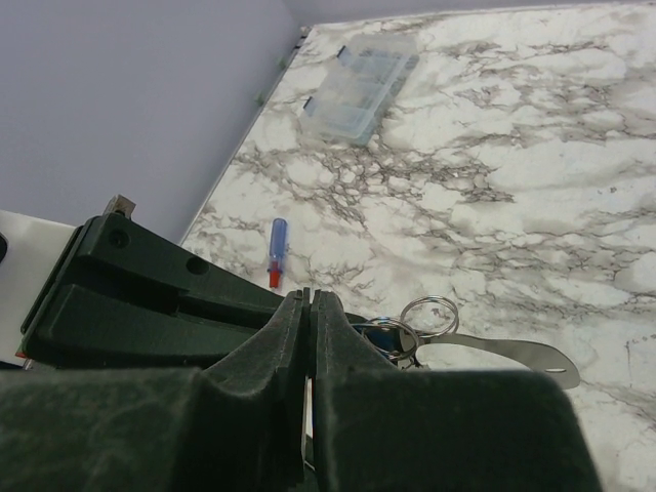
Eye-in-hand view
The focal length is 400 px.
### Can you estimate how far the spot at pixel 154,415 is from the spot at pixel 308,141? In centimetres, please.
Somewhere around 72.8 cm.

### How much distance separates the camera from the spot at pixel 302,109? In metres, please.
About 0.778 m.

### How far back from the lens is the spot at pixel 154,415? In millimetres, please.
Roughly 36 mm from the viewpoint.

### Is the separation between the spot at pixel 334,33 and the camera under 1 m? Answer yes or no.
Yes

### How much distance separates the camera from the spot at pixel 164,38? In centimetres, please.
I'd estimate 71.4 cm.

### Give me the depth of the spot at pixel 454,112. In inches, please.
It's about 23.8 in away.

